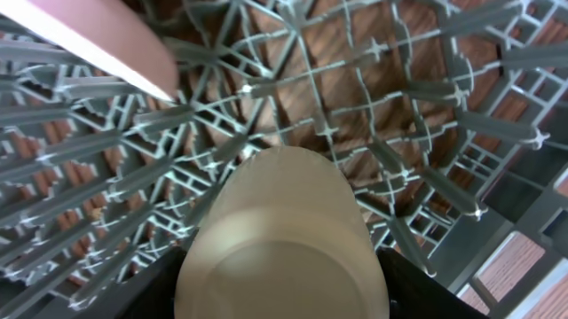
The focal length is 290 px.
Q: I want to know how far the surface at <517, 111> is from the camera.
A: approximately 23.6 centimetres
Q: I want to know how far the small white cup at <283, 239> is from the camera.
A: approximately 7.1 centimetres
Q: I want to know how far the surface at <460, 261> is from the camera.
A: approximately 23.0 centimetres
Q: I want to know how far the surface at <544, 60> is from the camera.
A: approximately 20.2 centimetres
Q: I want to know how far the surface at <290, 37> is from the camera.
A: approximately 23.1 centimetres
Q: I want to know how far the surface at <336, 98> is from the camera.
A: approximately 24.7 centimetres
